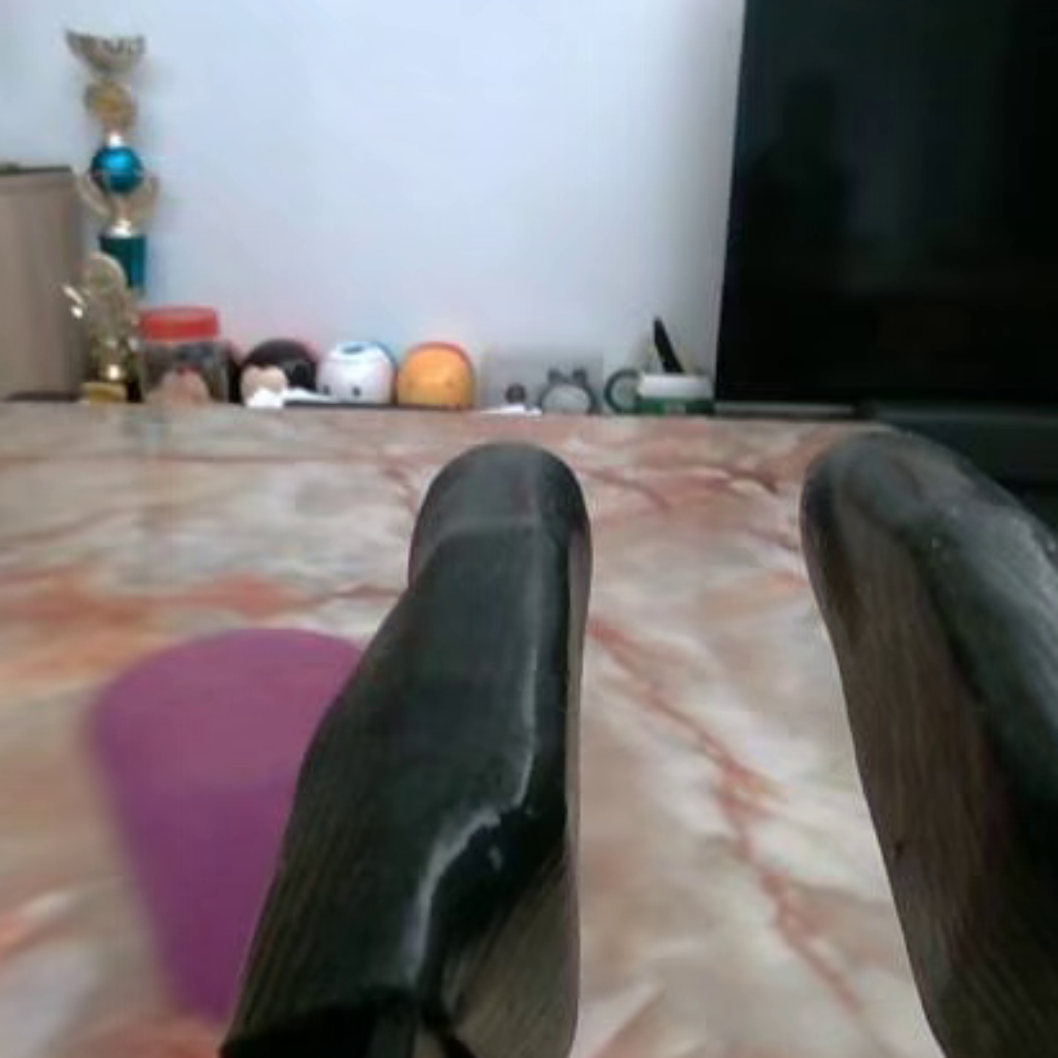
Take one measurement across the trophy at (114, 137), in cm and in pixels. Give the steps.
Real size ≈ 30.2 cm
Edge pixels: (107, 37), (124, 275)
Size in the image = √((124 − 107)² + (275 − 37)²) = 239 px
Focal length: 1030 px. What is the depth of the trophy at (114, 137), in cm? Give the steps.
Depth = focal length × real size / size in the image = 1030 × 30.2 / 239 = 130.2 cm
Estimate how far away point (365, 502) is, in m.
0.644
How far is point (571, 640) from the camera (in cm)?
7.2
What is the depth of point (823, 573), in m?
0.101
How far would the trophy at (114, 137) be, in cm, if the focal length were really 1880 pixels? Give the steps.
Depth = focal length × real size / size in the image = 1880 × 30.2 / 239 = 237.6 cm
